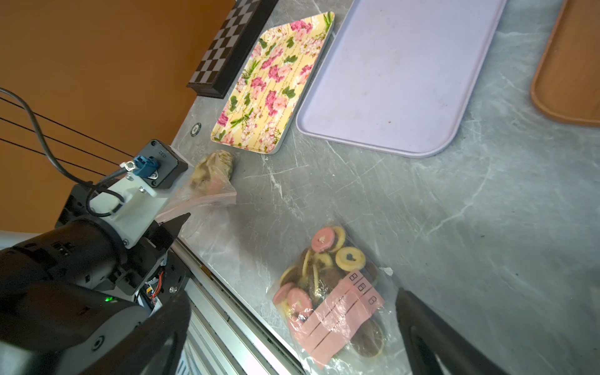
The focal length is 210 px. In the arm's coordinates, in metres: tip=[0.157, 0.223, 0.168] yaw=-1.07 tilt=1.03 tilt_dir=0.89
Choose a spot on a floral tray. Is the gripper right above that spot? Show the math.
Floral tray: pixel (251, 127)
Where the gripper would land: (367, 298)
Gap right in the image ≈ -0.198 m
Gap up in the image ≈ 0.286 m
Image right, in the arm's axes = (cos(yaw), sin(yaw)) = (cos(-1.07), sin(-1.07)) = (0.480, -0.877)
Image up, in the arm's axes = (-sin(yaw), cos(yaw)) = (0.877, 0.480)
Move = gap right * image right + gap up * image up = -0.198 * (0.480, -0.877) + 0.286 * (0.877, 0.480) = (0.156, 0.311) m
Target = tip + move = (0.157, 0.223) + (0.156, 0.311) = (0.313, 0.534) m
Length of the move = sqrt(0.156^2 + 0.311^2) = 0.348 m
Lined up (within 0.02 m)? 0.348 >= 0.02, so no
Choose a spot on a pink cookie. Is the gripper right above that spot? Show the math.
Pink cookie: pixel (323, 240)
Where the gripper would land: (367, 298)
Gap right in the image ≈ -0.042 m
Gap up in the image ≈ 0.055 m
Image right, in the arm's axes = (cos(yaw), sin(yaw)) = (cos(-1.07), sin(-1.07)) = (0.480, -0.877)
Image up, in the arm's axes = (-sin(yaw), cos(yaw)) = (0.877, 0.480)
Move = gap right * image right + gap up * image up = -0.042 * (0.480, -0.877) + 0.055 * (0.877, 0.480) = (0.028, 0.063) m
Target = tip + move = (0.157, 0.223) + (0.028, 0.063) = (0.185, 0.286) m
Length of the move = sqrt(0.028^2 + 0.063^2) = 0.069 m
Lined up (within 0.02 m)? 0.069 >= 0.02, so no
